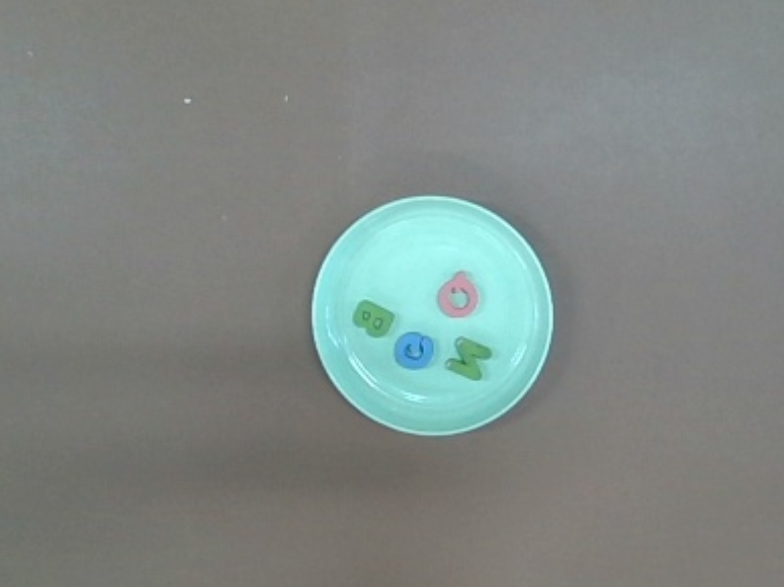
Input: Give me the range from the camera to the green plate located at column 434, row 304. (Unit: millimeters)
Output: 663mm.
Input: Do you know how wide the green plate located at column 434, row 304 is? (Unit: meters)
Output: 0.197m.
